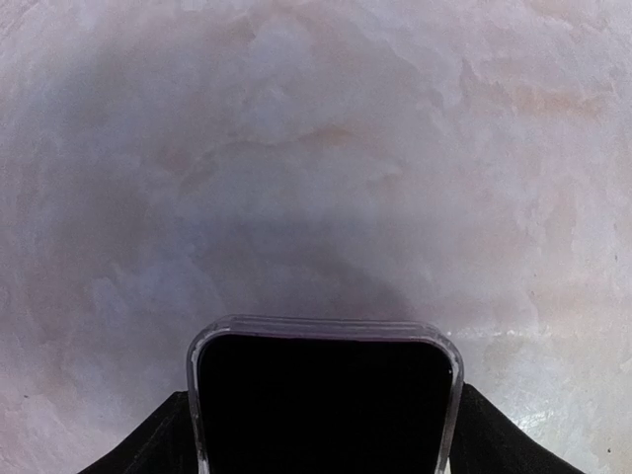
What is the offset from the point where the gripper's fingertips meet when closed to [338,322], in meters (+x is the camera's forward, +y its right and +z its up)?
(0.015, 0.005, 0.024)

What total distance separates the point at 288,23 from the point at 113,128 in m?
0.082

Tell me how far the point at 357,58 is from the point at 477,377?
121 mm

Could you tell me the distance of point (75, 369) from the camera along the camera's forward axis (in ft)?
0.376

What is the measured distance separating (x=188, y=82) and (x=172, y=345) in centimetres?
9.8

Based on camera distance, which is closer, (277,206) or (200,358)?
(200,358)

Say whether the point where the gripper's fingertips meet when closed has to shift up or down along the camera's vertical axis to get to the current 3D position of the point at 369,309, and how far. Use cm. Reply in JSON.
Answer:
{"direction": "up", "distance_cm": 2.8}

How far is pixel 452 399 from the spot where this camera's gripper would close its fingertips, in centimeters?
3.8

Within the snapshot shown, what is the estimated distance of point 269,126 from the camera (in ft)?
0.378

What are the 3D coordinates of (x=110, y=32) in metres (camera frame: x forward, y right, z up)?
(0.124, -0.097, 0.097)

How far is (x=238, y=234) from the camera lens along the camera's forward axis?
0.372 feet

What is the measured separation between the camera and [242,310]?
0.112m

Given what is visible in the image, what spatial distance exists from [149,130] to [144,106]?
0.039 feet

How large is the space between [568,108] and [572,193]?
36 millimetres

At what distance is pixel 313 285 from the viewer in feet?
0.364

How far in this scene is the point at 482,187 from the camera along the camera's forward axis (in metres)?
0.109

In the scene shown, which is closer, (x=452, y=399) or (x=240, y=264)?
(x=452, y=399)

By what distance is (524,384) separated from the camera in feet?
0.340

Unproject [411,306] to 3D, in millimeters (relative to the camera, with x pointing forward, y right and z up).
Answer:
(108, 30, -22)

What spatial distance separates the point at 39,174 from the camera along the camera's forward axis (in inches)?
4.78

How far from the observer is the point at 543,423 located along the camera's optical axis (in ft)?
0.333

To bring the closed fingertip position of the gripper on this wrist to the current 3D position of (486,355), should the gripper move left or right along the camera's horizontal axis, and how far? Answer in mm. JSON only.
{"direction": "right", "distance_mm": 57}

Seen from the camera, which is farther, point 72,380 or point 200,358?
point 72,380

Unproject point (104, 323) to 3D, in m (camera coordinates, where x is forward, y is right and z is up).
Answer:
(0.115, -0.082, -0.033)

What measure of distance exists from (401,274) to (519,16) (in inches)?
4.89
